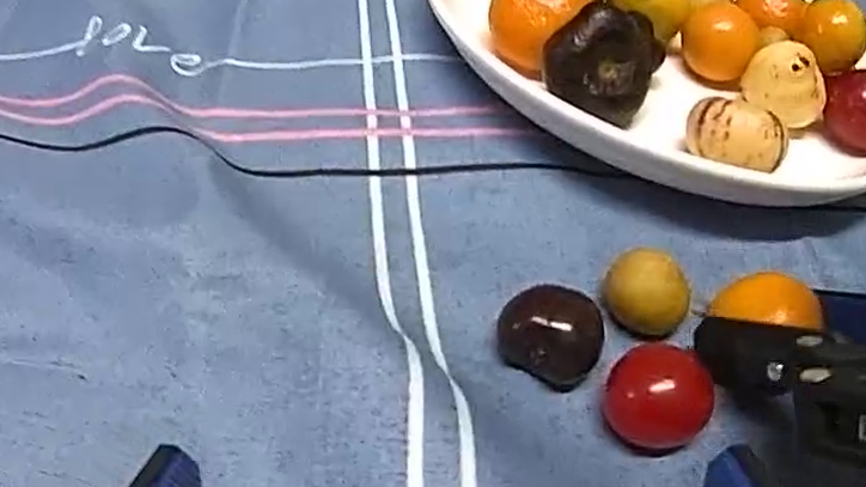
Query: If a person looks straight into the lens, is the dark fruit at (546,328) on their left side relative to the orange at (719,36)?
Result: no
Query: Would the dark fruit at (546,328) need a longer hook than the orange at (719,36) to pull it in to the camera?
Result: no
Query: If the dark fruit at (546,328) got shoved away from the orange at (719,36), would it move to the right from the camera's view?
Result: no
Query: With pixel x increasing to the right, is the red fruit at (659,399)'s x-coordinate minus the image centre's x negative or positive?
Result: positive
